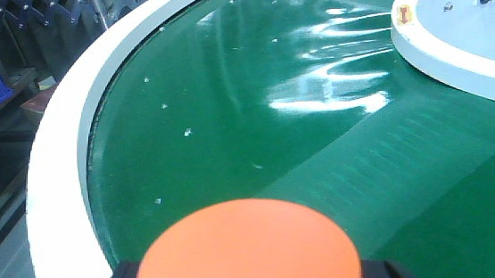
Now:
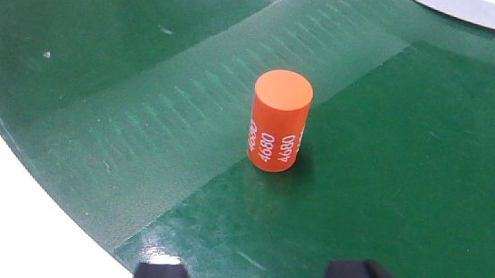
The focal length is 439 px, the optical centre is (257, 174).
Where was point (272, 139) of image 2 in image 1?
hidden
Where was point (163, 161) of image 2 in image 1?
out of view
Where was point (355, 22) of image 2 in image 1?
[439, 132]
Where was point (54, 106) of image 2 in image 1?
hidden
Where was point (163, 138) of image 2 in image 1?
hidden
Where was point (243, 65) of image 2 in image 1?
[330, 188]
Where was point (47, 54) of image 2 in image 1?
[158, 200]
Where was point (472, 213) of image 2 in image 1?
out of view
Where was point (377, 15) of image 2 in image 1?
[461, 122]
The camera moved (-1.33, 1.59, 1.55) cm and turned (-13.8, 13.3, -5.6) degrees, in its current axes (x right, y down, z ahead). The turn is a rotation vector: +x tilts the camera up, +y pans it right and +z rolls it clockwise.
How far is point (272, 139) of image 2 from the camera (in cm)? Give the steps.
Match in image 1: hidden, so can't triangulate
Depth: about 34.5 cm
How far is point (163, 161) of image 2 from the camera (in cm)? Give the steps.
Match in image 1: out of view, so can't triangulate
Depth: about 37.5 cm
